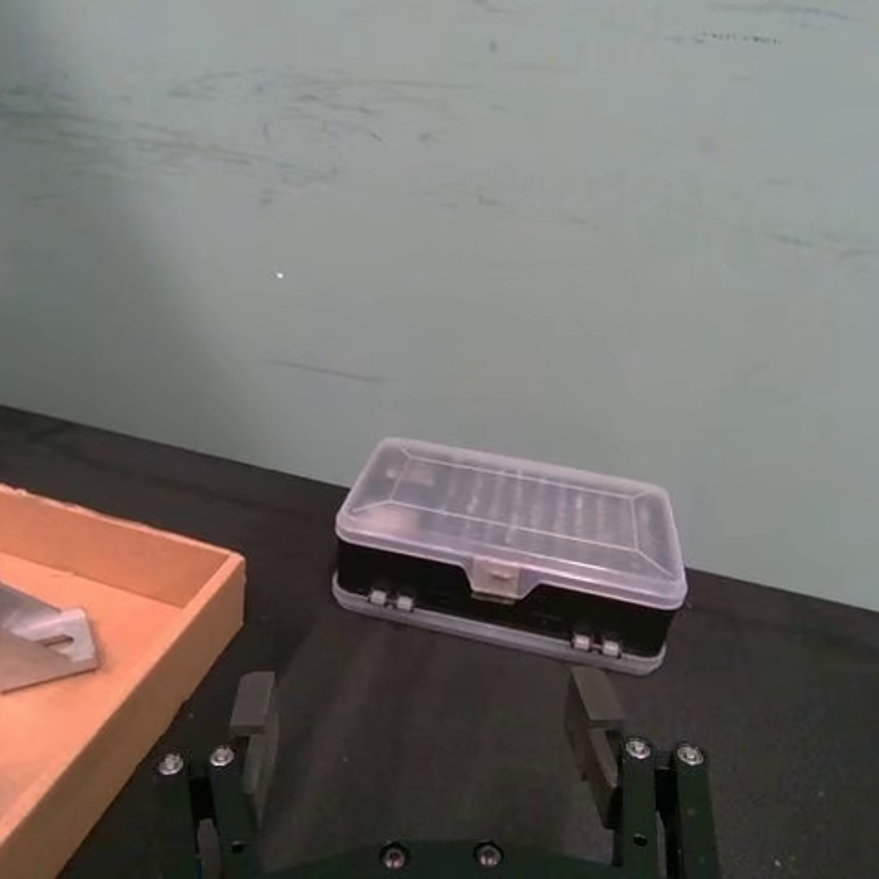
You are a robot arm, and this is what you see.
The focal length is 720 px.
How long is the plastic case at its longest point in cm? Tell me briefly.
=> Around 15.2 centimetres, longest side.
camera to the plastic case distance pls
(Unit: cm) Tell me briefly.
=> Estimated at 31.3 centimetres.
